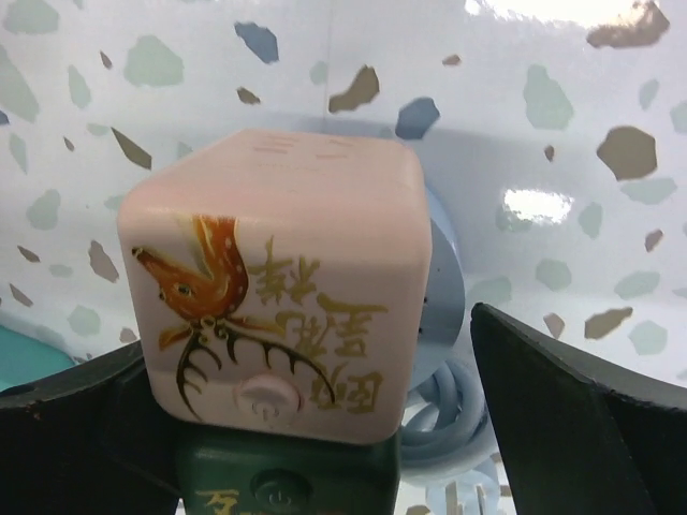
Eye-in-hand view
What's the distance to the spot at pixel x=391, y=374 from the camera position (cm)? Maybe 9.0 centimeters.
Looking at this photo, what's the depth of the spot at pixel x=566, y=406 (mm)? About 88 millimeters.
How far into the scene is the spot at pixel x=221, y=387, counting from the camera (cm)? 9.4 centimeters from the camera.
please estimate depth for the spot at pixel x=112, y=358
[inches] The camera is 3.9 inches from the spot at pixel x=112, y=358.
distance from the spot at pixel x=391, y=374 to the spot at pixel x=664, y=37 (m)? I get 0.126 meters.
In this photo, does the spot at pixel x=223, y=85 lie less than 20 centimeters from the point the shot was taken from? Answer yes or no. Yes
